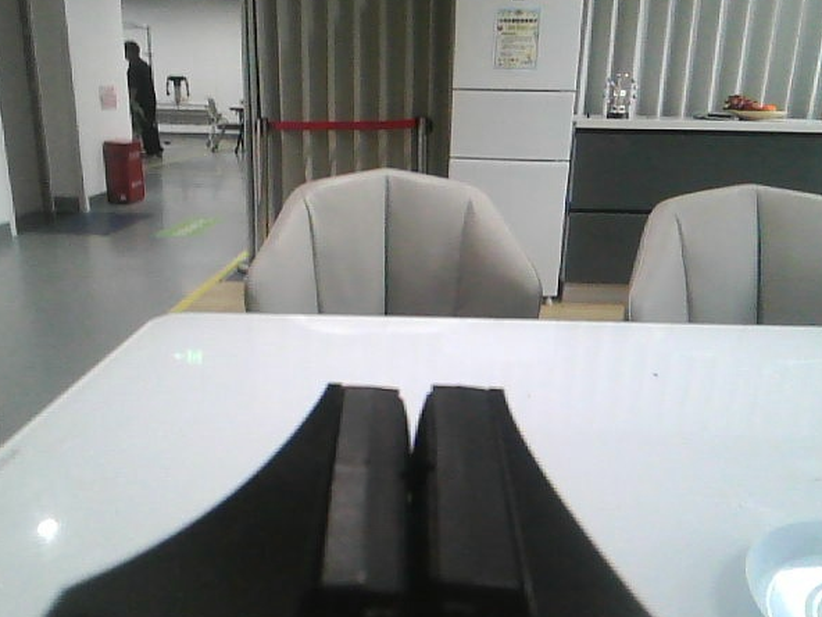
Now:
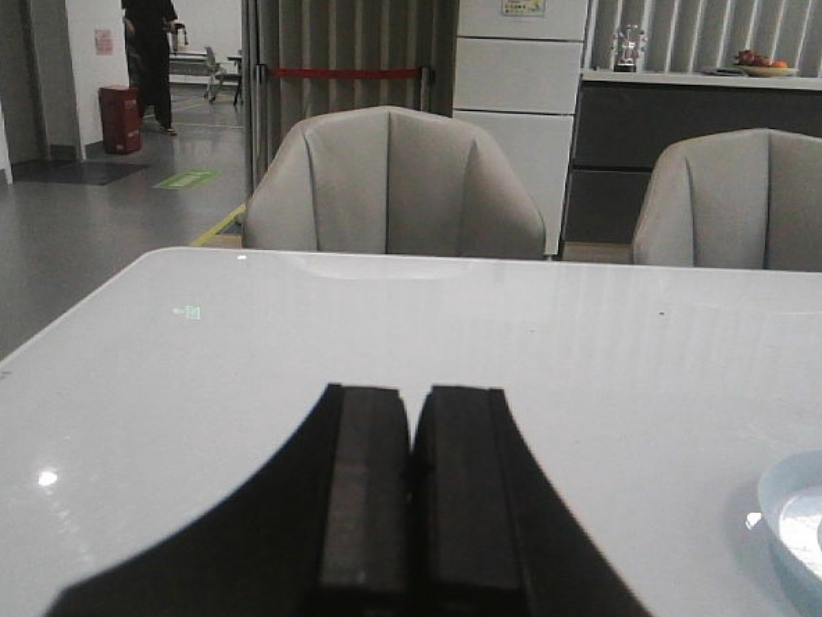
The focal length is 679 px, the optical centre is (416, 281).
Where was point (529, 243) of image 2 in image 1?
[526, 300]
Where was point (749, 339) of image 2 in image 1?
[740, 401]
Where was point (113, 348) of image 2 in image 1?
[122, 424]
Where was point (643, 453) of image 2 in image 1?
[637, 526]
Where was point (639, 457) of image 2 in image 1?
[633, 530]
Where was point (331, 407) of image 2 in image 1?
on the gripper
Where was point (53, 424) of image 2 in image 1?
[65, 507]
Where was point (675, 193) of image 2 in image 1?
[666, 249]
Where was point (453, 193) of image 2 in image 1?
[450, 251]
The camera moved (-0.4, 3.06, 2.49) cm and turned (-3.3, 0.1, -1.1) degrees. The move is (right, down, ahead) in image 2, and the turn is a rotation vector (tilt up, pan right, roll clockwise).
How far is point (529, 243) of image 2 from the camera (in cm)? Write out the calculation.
In image 1: (526, 300)
Lens distortion: small
Corrected for the turn = (526, 300) rotated by (3.3, -0.1, 1.1) degrees = (525, 263)
Parallax in y = 263 - 243 = 20 px
Pixels from centre = 263 - 281 = -18 px
Depth = (focal length × move down - pixels from centre × move ahead) / parallax = (679 × 3.06 - (-18) × 2.49) / 20 = (2077.74 - (-44.82)) / 20 = 2122.56 / 20 = 106.1 cm
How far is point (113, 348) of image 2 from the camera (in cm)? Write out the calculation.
In image 1: (122, 424)
Lens distortion: small
Corrected for the turn = (122, 424) rotated by (3.3, -0.1, 1.1) degrees = (121, 378)
Parallax in y = 378 - 348 = 30 px
Pixels from centre = 378 - 281 = 97 px
Depth = (focal length × move down - pixels from centre × move ahead) / parallax = (679 × 3.06 - 97 × 2.49) / 30 = (2077.74 - 241.53) / 30 = 1836.21 / 30 = 61.2 cm
